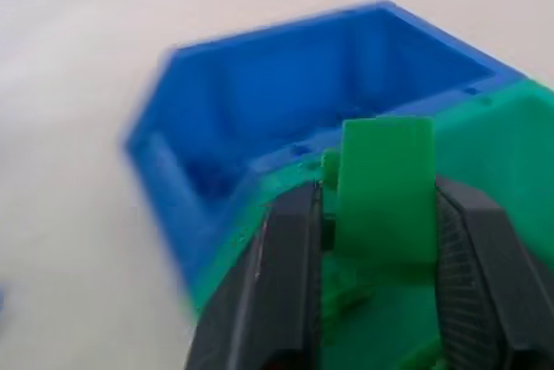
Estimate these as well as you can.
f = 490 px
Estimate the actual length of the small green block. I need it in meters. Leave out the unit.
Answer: 0.028
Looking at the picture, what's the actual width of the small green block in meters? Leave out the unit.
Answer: 0.018
